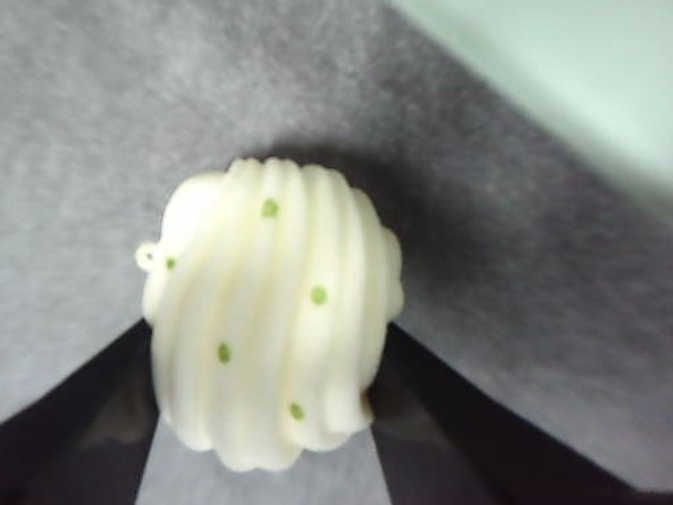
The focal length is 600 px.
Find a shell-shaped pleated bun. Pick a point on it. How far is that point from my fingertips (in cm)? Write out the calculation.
Where the fingertips would meet: at (265, 329), depth ~ 12.3 cm
Shell-shaped pleated bun: at (270, 319), depth ~ 9.4 cm
Ahead = object depth - fingertip depth = 9.4 - 12.3 = -2.9 cm
Right of the fingertips ~ 0.1 cm
Down from the fingertips ~ -0.9 cm
Total distance = sqrt(ahead**2 + right**2 + down**2) = sqrt((-2.9)**2 + 0.1**2 + (-0.9)**2) = 3.0 cm
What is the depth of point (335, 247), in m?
0.097
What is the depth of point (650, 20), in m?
0.101
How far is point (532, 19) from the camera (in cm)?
10.4
